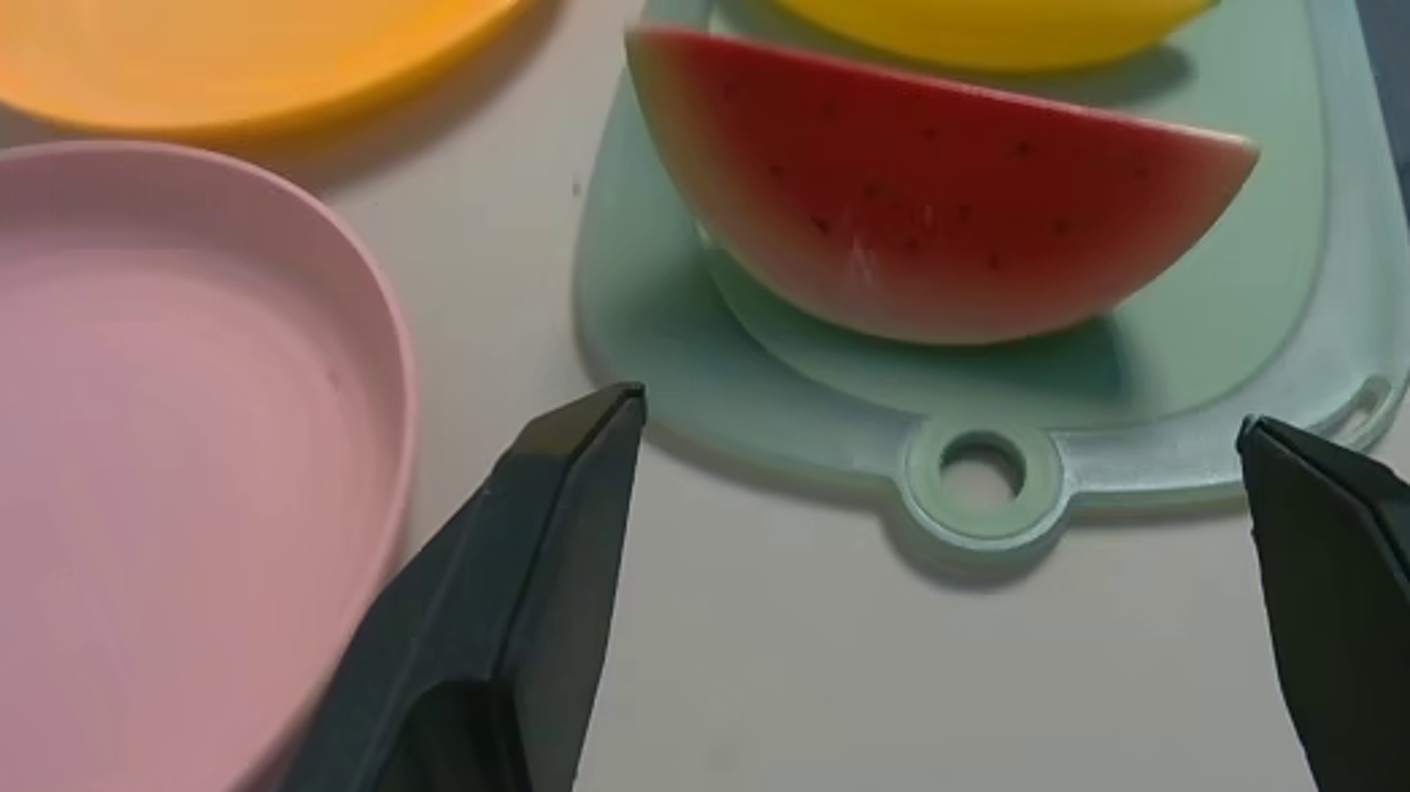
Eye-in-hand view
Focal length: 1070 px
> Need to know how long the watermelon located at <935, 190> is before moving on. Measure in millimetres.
Approx. 102 millimetres
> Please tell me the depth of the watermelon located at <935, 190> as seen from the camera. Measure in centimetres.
Approx. 20.5 centimetres
